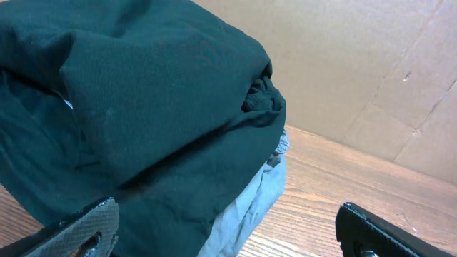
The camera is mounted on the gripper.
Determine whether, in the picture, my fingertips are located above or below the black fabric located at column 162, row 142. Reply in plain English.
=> In the picture, the fingertips are below the black fabric located at column 162, row 142.
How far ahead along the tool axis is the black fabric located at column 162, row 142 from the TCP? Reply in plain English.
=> Still 5.5 cm.
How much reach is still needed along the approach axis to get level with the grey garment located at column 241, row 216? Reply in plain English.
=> Something like 8.6 cm.
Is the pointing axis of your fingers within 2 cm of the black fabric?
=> no
